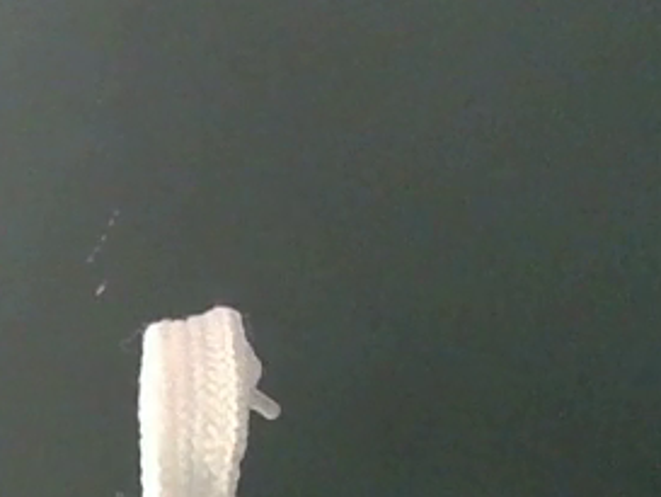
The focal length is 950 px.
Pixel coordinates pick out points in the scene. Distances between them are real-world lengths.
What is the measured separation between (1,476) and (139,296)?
0.348 feet

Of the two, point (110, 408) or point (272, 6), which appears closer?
point (110, 408)

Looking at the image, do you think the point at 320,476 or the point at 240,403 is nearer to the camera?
the point at 240,403

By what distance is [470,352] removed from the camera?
1.106ft

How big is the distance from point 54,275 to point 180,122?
3.85 inches

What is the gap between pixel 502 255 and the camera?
0.35 metres

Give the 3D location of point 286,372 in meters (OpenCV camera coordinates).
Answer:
(-0.017, 0.048, 0.368)

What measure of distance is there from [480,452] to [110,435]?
16.2 cm

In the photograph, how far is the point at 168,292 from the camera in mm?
418

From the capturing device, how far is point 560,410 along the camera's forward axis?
314 millimetres

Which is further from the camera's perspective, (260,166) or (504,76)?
(260,166)

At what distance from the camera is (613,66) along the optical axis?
364 millimetres

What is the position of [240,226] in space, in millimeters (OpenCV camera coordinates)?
(-39, -9, 414)

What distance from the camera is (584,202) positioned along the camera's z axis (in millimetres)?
344

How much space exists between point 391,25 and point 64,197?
0.19 metres

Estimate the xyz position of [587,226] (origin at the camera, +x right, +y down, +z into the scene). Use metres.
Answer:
(0.084, -0.007, 0.339)

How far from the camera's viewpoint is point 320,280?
38.1 cm

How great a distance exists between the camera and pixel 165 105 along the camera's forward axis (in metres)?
0.48

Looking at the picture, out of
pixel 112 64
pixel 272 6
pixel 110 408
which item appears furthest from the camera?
pixel 112 64

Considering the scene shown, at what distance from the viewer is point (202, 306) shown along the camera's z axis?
1.327ft

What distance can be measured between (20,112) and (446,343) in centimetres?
31.6

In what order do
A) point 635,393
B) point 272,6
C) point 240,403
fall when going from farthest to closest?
1. point 272,6
2. point 635,393
3. point 240,403

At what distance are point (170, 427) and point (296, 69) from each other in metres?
0.35
